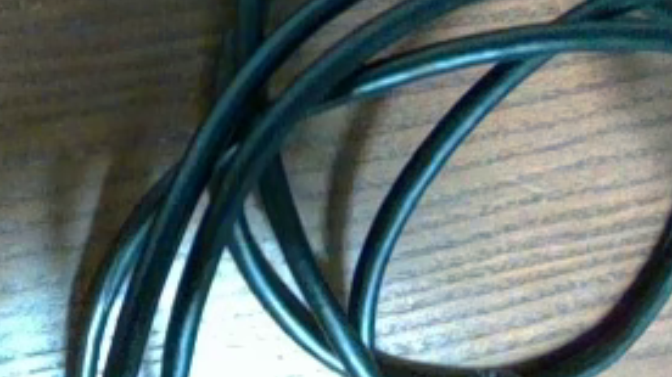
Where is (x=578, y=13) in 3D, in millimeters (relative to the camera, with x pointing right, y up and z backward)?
(38, 28, -132)

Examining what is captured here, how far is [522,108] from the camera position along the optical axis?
0.472ft

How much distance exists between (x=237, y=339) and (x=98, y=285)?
0.026 meters

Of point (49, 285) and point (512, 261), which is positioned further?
point (512, 261)

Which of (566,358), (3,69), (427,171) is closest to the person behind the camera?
(3,69)

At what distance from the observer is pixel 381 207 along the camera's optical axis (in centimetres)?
13.5

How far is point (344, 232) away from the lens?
0.137 meters

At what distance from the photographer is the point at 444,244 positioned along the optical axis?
14.4cm

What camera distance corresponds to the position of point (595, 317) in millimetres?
158

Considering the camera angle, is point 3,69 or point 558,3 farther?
point 558,3

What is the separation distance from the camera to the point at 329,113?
0.132 m

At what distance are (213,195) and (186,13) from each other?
0.029 metres

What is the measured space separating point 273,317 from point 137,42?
50 millimetres

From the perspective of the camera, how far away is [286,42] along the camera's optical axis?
4.62 inches

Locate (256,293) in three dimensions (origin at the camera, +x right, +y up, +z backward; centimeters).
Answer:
(-1.3, -1.7, -13.0)

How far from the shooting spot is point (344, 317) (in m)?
0.132

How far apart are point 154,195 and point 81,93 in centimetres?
2.0

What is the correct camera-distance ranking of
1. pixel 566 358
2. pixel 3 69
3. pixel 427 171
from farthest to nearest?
1. pixel 566 358
2. pixel 427 171
3. pixel 3 69

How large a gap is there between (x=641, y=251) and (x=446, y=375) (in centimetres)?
4.4

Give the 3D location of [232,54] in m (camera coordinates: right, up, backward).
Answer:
(-0.016, 0.021, -0.120)

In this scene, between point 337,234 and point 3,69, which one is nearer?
point 3,69

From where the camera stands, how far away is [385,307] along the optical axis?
0.468 ft

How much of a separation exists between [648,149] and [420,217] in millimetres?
46
